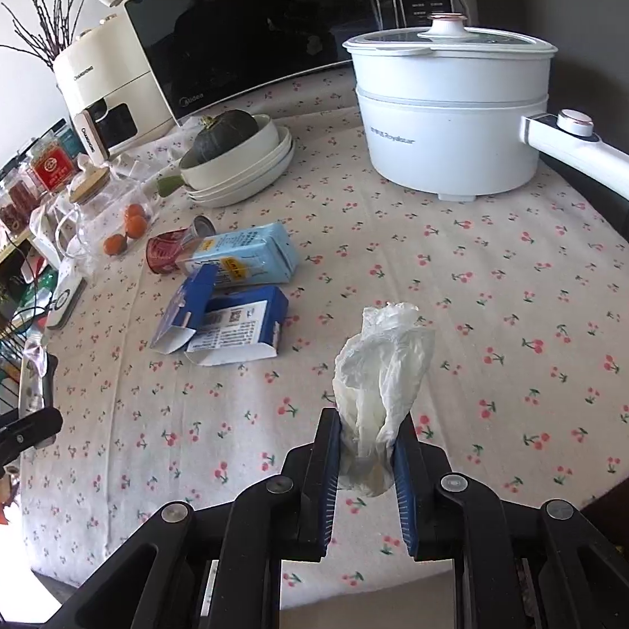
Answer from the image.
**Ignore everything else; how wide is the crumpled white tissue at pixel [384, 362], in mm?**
27 mm

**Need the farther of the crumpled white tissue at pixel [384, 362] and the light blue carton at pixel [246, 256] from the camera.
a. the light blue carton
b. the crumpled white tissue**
a

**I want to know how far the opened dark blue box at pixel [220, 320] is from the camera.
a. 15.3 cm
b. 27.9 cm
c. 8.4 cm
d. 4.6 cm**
b

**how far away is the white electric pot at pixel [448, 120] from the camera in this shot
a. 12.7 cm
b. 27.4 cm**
b

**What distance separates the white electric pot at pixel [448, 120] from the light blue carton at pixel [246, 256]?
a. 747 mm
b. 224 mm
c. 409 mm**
b

